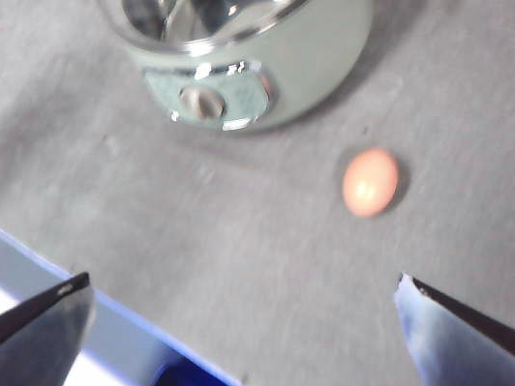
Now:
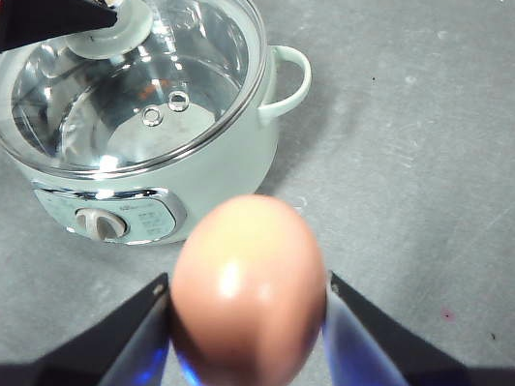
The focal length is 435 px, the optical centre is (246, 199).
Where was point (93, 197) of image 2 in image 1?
[194, 75]
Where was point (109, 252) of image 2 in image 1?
[211, 142]
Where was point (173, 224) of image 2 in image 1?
[267, 102]
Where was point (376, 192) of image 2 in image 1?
[480, 68]
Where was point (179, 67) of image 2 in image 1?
out of view
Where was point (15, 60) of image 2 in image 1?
out of view
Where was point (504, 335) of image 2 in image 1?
out of view
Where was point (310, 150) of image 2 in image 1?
[407, 32]
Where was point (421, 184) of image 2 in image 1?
out of view
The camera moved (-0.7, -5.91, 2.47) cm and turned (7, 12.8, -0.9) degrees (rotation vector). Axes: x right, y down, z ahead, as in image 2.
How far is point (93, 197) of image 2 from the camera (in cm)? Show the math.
Match in image 1: (194, 75)
Lens distortion: small
With the camera's turn undone = (194, 75) rotated by (-7, -12.8, 0.9) degrees = (95, 124)
Parallax in y = 124 - 197 = -73 px
Pixels from centre = 124 - 199 = -75 px
Depth = (focal length × move down - pixels from centre × move ahead) / parallax = (435 × (-5.91) - (-75) × 2.47) / (-73) = (-2570.85 - (-185.25)) / (-73) = -2385.6 / (-73) = 32.7 cm
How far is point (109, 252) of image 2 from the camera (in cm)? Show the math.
Match in image 1: (211, 142)
Lens distortion: small
With the camera's turn undone = (211, 142) rotated by (-7, -12.8, 0.9) degrees = (111, 193)
Parallax in y = 193 - 252 = -59 px
Pixels from centre = 193 - 199 = -6 px
Depth = (focal length × move down - pixels from centre × move ahead) / parallax = (435 × (-5.91) - (-6) × 2.47) / (-59) = (-2570.85 - (-14.82)) / (-59) = -2556.03 / (-59) = 43.3 cm
